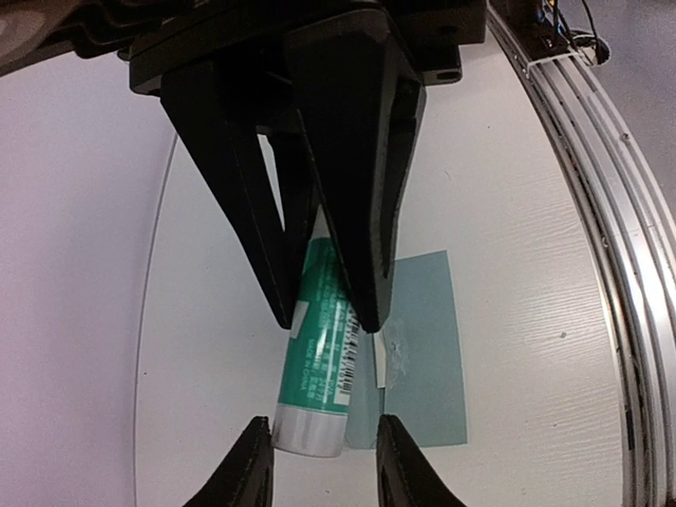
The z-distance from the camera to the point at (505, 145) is 42.3 cm.
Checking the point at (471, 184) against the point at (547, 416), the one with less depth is the point at (547, 416).
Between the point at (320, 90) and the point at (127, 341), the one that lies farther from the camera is the point at (127, 341).
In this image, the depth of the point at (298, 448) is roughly 8.2 cm.
